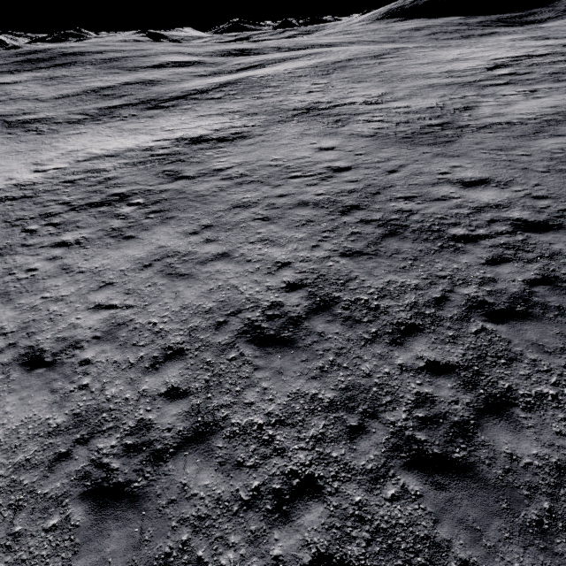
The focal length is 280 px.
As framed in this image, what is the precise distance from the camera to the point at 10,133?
2691cm

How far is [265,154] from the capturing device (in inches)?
659

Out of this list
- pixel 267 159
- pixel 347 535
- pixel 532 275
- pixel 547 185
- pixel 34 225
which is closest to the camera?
pixel 347 535

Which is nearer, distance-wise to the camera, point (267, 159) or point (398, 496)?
point (398, 496)

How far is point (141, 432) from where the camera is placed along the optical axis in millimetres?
5789

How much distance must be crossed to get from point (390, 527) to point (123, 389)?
5907mm

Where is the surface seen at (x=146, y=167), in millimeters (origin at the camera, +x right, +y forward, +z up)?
(-8502, 17609, 7181)

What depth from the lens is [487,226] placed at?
30.2ft

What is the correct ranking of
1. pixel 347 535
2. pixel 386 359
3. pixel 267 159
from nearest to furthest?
pixel 347 535 < pixel 386 359 < pixel 267 159

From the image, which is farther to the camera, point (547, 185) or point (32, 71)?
point (32, 71)

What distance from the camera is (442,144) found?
14.0 m

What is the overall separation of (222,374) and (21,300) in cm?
757

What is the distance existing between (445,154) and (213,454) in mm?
14995

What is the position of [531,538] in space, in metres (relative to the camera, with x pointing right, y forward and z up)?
(3.77, 4.29, -3.87)

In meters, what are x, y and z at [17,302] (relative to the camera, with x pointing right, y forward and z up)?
(-8.48, 9.03, -0.61)

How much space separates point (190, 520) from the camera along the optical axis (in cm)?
476

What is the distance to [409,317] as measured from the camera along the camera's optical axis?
23.5 feet

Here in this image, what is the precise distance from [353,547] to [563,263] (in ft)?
28.7

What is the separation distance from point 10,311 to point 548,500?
13.6 meters

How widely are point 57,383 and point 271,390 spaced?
5.17m

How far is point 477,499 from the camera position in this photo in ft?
15.2

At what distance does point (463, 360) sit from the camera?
6.26 meters

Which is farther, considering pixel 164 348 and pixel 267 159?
pixel 267 159
